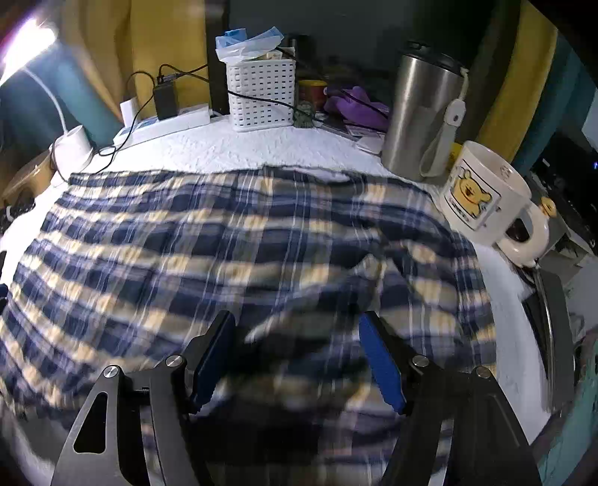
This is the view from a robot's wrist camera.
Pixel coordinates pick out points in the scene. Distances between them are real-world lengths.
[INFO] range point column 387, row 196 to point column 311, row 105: 10.5 in
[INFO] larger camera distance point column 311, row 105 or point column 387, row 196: point column 311, row 105
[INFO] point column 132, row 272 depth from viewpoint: 5.5 in
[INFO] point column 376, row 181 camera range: 5.5 in
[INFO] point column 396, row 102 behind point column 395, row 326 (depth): 3.5 in
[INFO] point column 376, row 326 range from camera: 3.7 in
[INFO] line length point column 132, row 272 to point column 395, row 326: 6.9 in
